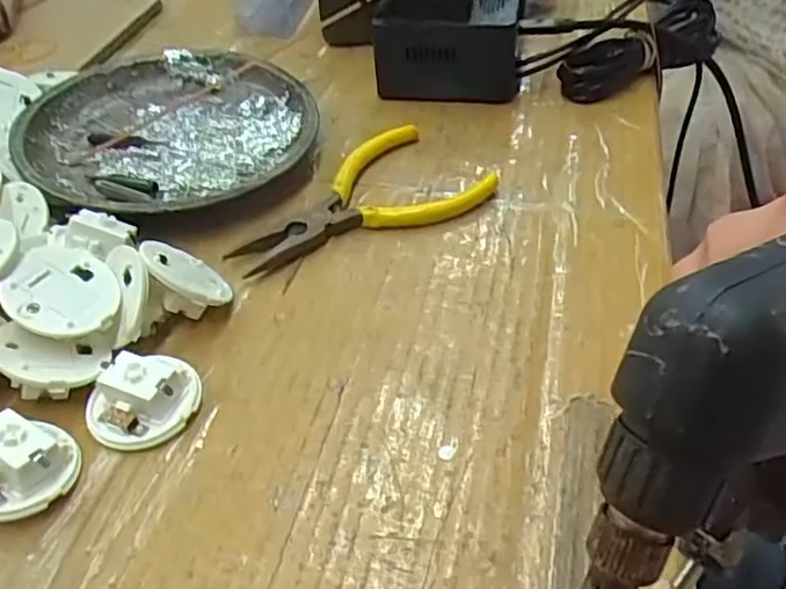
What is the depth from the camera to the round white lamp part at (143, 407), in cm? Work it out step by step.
Opposite edges: (87, 400), (201, 400)
Physical size parallel to the image plane ≈ 3.9 cm
Size in the image = 201 - 87 = 114 px
Focal length ≈ 680 px
Distance from the camera = focal length * physical size / size in the image = 680 * 3.9 / 114 = 23.3 cm
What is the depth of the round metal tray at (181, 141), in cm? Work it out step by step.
Opposite edges: (13, 166), (316, 100)
Physical size parallel to the image plane ≈ 15.6 cm
Size in the image = sqrt((316 - 13)^2 + (166 - 100)^2) = 310 px
Distance from the camera = focal length * physical size / size in the image = 680 * 15.6 / 310 = 34.2 cm
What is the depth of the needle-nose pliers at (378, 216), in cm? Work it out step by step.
Opposite edges: (223, 256), (499, 177)
Physical size parallel to the image plane ≈ 13.0 cm
Size in the image = sqrt((499 - 223)^2 + (256 - 177)^2) = 287 px
Distance from the camera = focal length * physical size / size in the image = 680 * 13.0 / 287 = 30.8 cm
